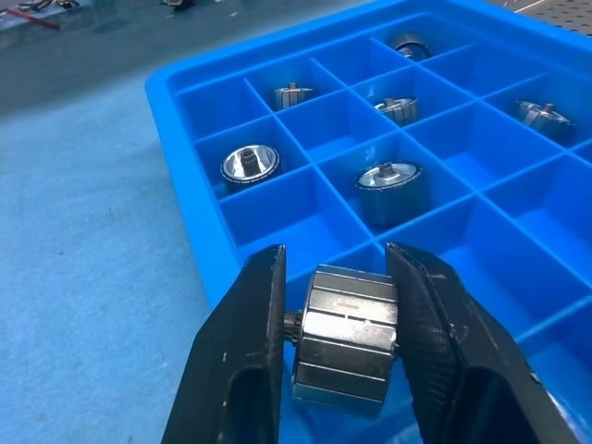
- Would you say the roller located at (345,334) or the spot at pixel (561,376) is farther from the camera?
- the spot at pixel (561,376)
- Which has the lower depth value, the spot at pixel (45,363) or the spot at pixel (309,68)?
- the spot at pixel (45,363)
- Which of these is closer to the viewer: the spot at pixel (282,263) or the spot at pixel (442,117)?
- the spot at pixel (282,263)
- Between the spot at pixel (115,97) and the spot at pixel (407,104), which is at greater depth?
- the spot at pixel (115,97)
